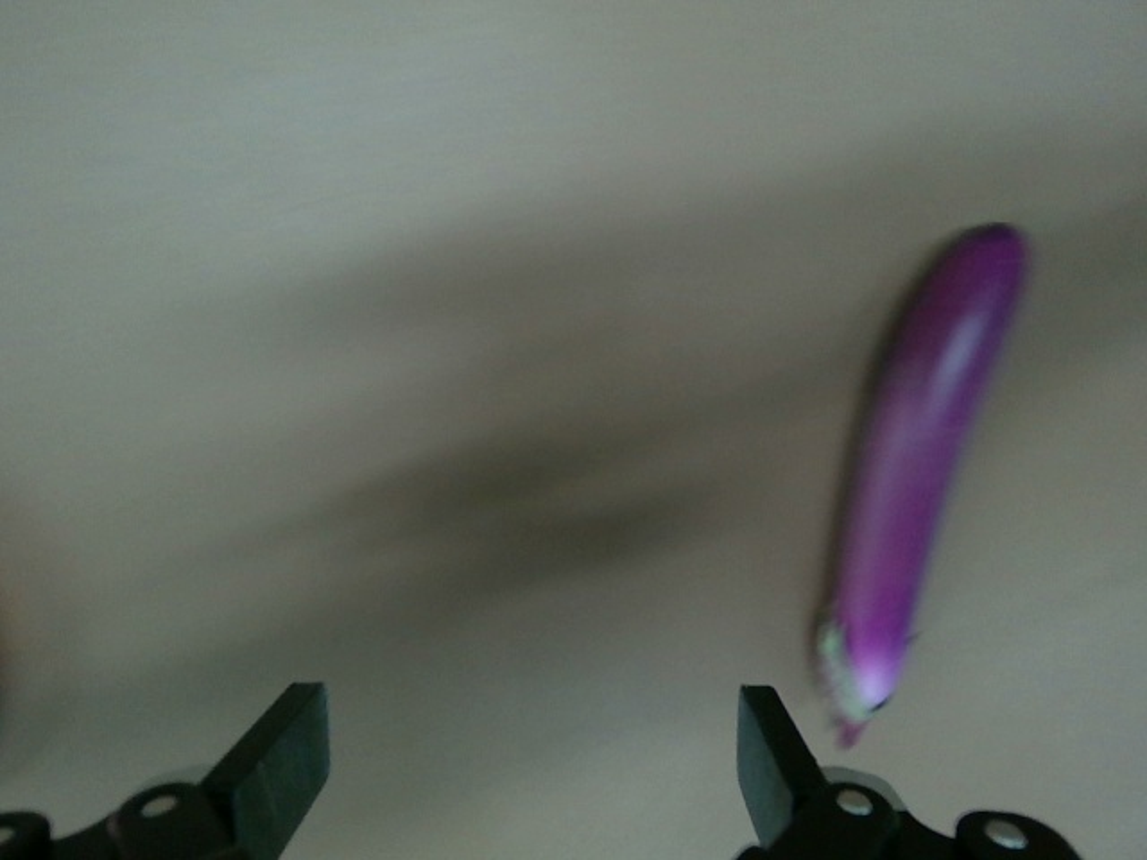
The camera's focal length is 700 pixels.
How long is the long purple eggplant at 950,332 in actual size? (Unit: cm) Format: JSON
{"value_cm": 23.0}
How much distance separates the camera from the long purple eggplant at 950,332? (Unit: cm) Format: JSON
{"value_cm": 26.1}
